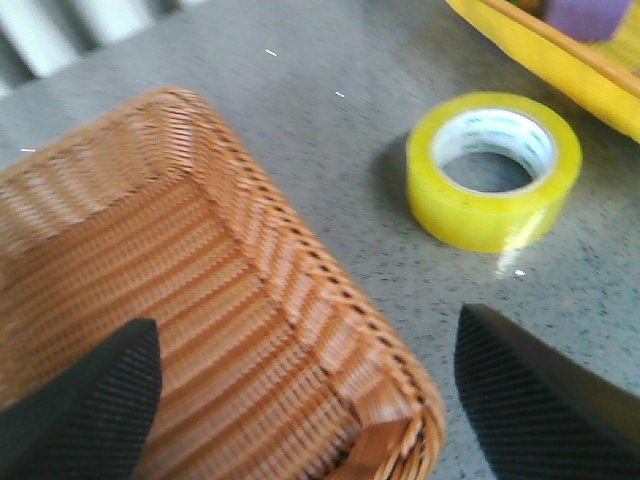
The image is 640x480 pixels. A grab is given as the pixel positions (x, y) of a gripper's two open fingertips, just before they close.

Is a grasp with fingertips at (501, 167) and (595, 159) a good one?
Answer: Yes

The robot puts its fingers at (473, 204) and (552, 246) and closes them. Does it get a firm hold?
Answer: No

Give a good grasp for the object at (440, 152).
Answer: [[396, 163], [451, 171]]

